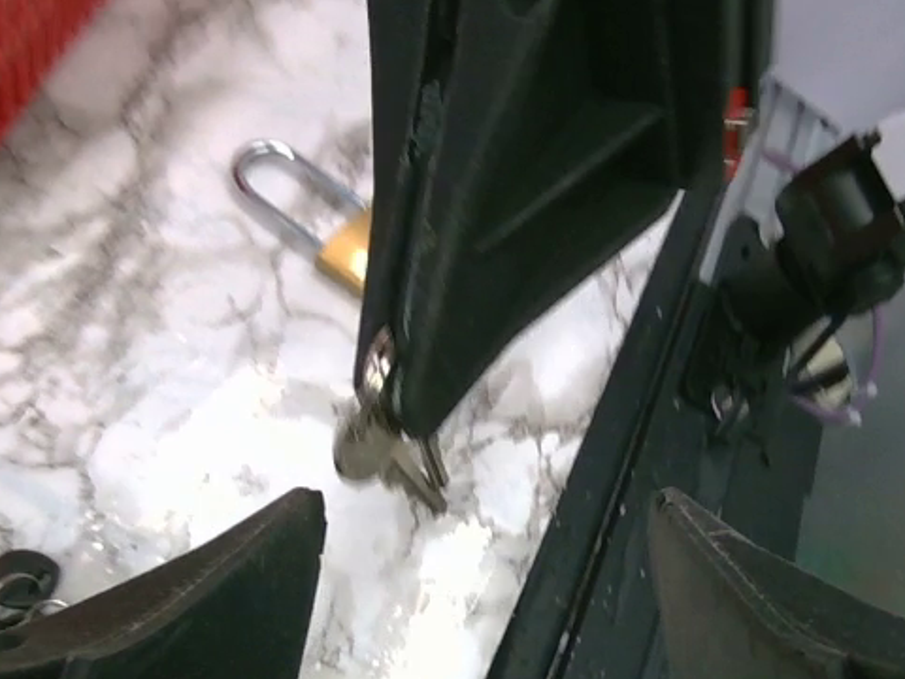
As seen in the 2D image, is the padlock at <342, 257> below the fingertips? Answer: no
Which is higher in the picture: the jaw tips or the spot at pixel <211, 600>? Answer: the jaw tips
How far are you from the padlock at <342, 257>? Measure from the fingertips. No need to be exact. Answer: around 11 in
